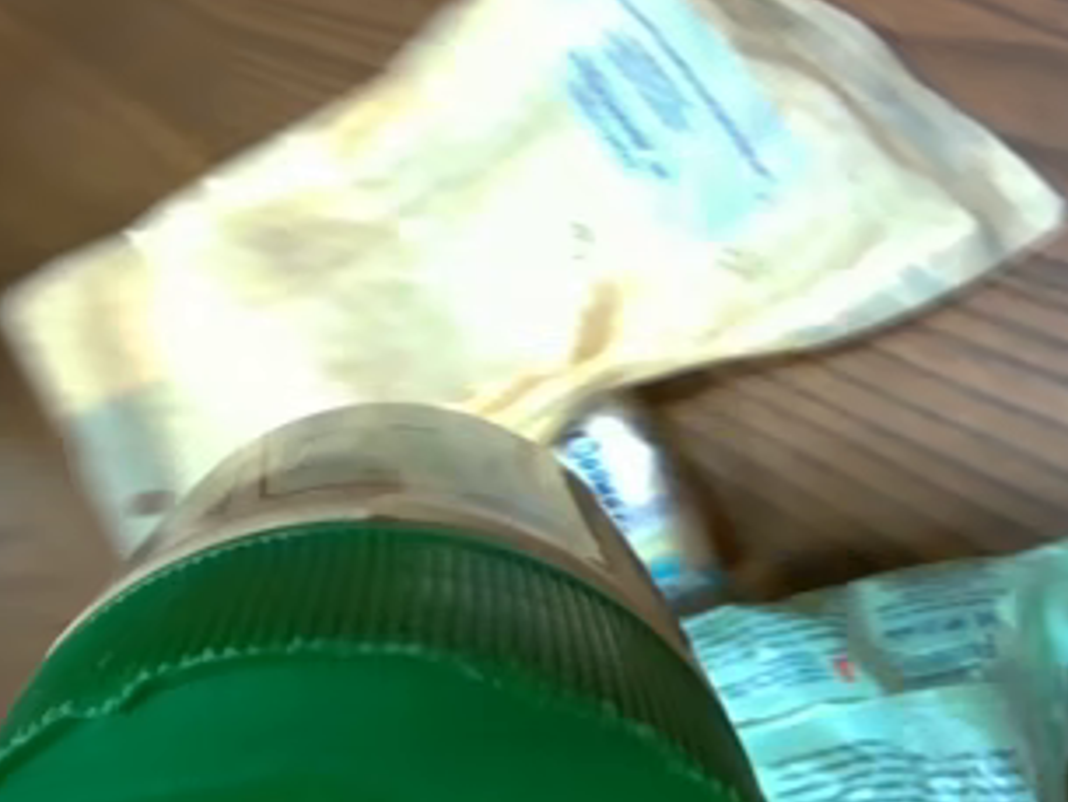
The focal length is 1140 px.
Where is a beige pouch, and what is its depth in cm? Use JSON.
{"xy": [646, 187], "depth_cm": 24.3}
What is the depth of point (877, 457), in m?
0.250
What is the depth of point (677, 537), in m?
0.256
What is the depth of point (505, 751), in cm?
6.7
